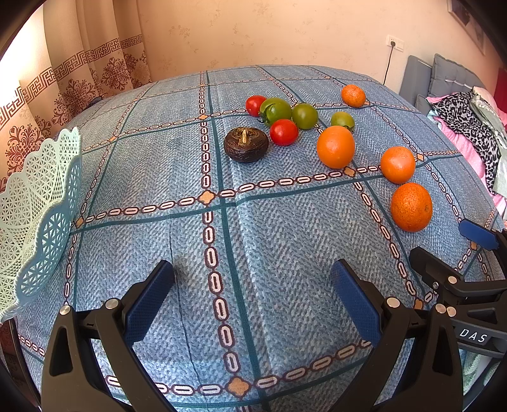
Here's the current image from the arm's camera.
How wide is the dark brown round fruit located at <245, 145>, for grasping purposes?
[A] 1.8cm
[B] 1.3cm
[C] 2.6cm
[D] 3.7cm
[D]
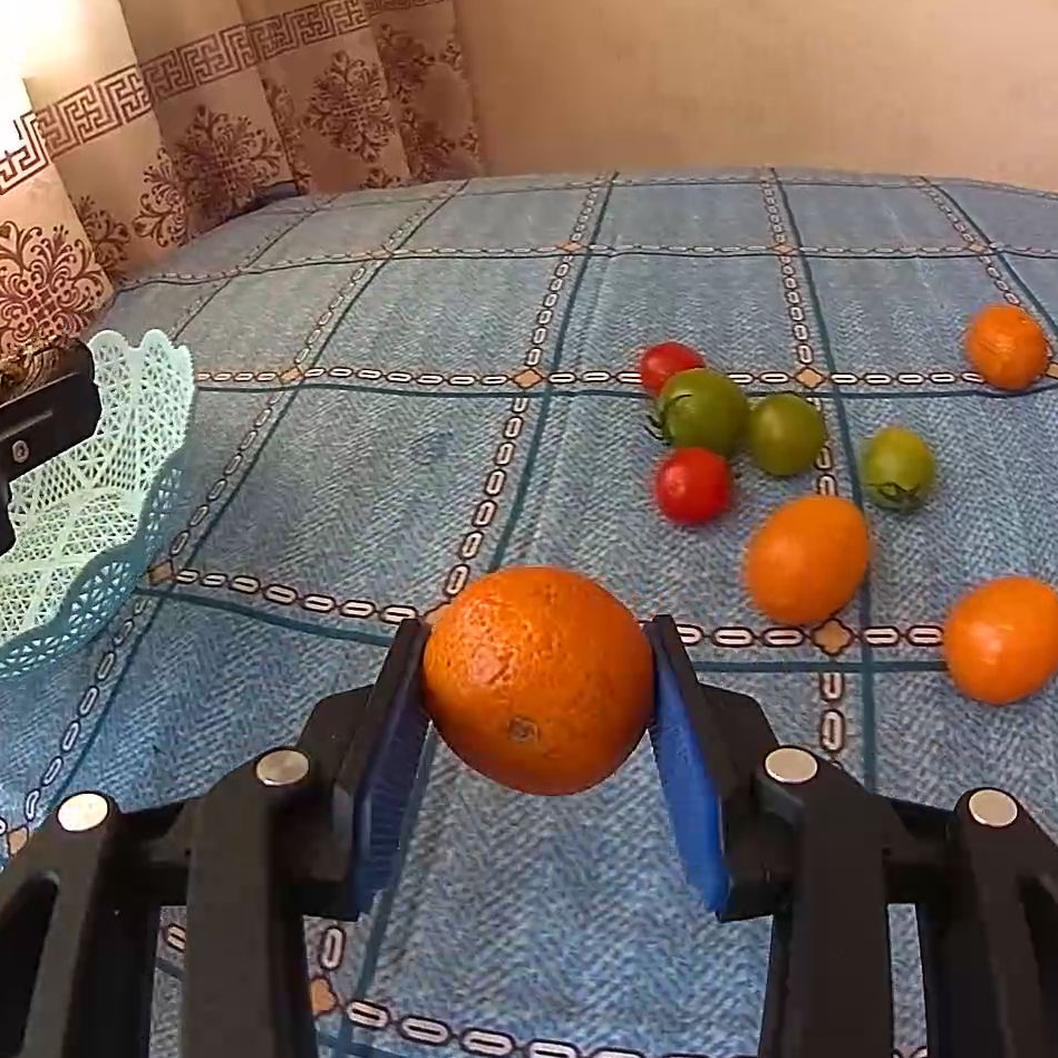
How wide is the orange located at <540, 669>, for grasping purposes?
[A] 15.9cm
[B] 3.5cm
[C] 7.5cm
[B]
